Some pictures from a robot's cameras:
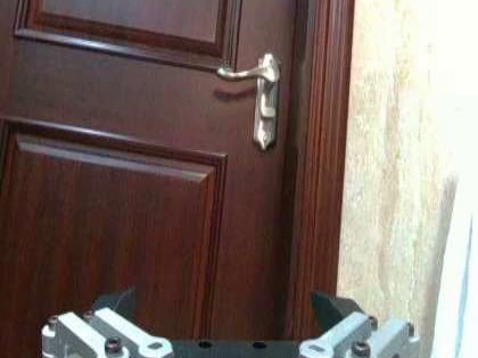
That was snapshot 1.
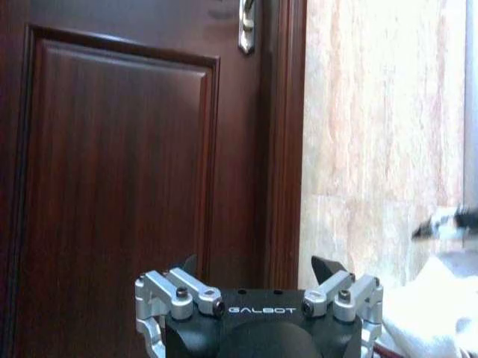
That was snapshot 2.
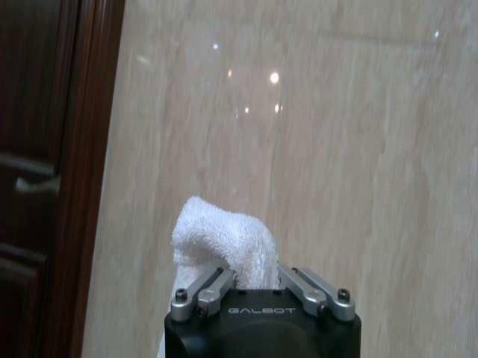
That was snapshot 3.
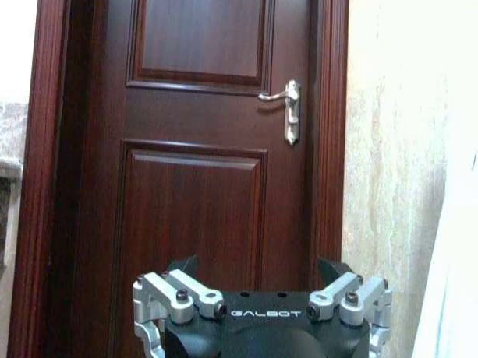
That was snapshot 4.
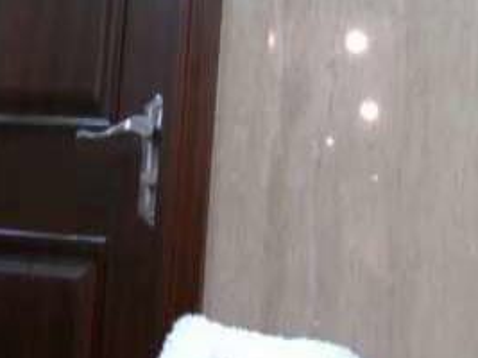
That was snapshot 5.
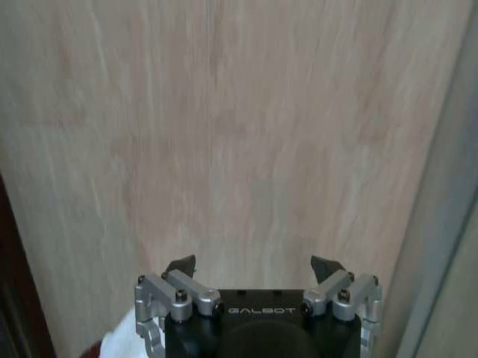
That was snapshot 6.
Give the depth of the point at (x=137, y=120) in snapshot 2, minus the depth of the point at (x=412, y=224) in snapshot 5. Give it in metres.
-0.097 m
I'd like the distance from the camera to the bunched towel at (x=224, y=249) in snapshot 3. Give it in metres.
around 0.177 m
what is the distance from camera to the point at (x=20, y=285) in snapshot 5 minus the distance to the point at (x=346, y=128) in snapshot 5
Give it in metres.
around 0.182 m
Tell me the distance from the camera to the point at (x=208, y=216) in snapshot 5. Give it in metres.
around 0.743 m
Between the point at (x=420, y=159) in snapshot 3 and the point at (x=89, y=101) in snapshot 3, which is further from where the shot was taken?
the point at (x=89, y=101) in snapshot 3
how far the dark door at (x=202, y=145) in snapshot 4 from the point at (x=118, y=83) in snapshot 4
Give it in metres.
around 0.295 m
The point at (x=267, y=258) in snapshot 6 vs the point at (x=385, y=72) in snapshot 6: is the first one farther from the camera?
yes
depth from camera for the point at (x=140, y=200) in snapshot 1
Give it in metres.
around 0.688 m
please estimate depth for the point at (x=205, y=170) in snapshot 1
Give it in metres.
around 0.709 m
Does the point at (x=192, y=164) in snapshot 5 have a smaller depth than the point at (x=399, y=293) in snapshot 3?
no
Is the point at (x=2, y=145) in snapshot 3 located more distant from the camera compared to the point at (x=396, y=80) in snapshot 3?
yes
